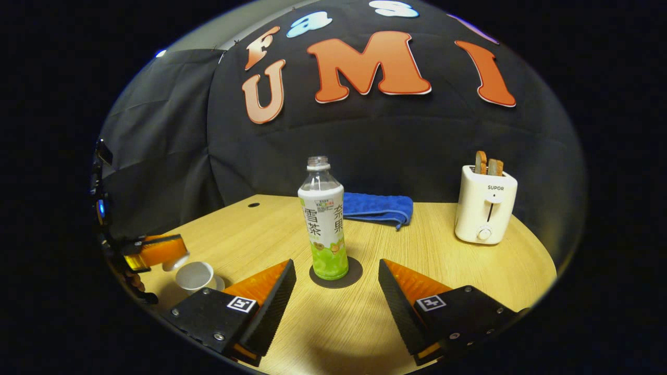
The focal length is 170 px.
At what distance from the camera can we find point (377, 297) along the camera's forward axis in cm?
19.3

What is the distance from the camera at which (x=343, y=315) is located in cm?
16.7

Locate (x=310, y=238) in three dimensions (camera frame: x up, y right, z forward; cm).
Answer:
(-7.1, -3.4, 22.1)

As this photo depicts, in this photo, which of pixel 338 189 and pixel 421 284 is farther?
pixel 338 189

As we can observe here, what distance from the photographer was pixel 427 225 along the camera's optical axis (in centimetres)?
36.3

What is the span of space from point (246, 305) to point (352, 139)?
19.65 inches

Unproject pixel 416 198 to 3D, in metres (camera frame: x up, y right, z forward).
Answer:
(-0.021, 0.255, 0.484)

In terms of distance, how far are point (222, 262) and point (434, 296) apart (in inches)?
15.59

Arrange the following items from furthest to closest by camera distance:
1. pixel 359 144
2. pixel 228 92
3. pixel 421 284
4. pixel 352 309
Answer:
pixel 228 92, pixel 359 144, pixel 352 309, pixel 421 284

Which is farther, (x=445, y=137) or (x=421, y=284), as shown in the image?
(x=445, y=137)

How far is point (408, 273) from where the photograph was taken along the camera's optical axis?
0.11 meters

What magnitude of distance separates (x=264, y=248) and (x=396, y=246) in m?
0.29

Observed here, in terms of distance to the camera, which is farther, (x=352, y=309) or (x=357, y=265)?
(x=357, y=265)

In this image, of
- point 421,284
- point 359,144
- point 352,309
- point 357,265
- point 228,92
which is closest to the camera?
point 421,284

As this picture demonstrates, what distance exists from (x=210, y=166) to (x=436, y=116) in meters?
1.12

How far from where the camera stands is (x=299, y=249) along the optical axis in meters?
0.33

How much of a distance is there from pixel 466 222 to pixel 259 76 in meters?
0.94

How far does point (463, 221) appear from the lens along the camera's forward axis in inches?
10.41

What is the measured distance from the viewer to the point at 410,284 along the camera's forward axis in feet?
0.30

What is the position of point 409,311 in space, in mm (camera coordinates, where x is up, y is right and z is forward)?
(-75, 41, 63)

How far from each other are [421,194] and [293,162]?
0.47 metres

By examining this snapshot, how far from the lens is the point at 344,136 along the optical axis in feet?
1.60

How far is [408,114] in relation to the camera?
0.38 metres
